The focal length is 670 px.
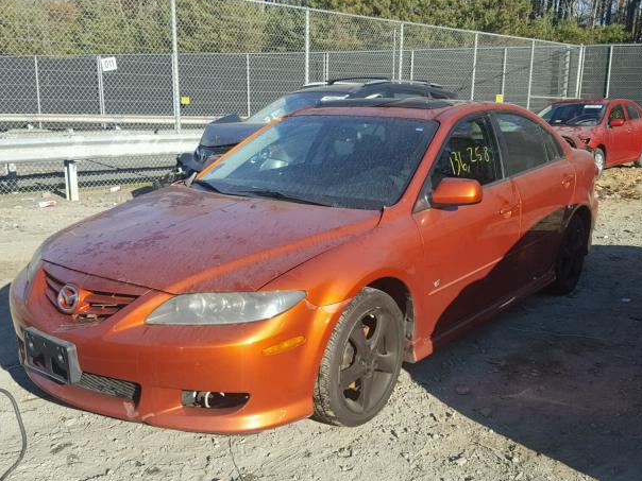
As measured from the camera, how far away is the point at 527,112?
513 centimetres

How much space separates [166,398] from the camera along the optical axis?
2.89 m

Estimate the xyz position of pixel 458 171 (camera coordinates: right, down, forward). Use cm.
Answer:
(86, -43, 417)

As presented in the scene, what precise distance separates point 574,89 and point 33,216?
17.5 metres

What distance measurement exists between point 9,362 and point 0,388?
351mm

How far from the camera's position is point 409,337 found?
3.71 meters

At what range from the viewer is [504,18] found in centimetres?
3801

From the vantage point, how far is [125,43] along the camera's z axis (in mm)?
11953

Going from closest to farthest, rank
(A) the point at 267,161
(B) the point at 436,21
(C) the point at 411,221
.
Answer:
(C) the point at 411,221
(A) the point at 267,161
(B) the point at 436,21

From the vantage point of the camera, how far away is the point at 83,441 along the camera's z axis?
326 cm

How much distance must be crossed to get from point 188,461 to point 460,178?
6.96 ft

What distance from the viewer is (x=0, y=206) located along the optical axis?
8.91 metres

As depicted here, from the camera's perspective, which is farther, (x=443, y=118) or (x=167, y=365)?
(x=443, y=118)

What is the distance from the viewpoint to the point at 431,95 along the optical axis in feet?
31.2

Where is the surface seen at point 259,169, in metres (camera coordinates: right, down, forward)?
(-0.40, -0.47, 4.39)

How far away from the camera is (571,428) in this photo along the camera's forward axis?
11.4ft

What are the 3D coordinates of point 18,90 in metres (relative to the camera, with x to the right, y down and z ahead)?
(-8.74, -4.33, 19.39)

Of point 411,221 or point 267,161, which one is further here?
point 267,161

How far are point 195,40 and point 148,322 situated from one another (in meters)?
12.9

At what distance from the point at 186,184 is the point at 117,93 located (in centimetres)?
1666

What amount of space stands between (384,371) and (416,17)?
38.2 metres

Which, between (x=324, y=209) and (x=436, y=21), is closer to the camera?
(x=324, y=209)

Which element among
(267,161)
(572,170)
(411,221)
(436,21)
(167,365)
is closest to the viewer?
(167,365)
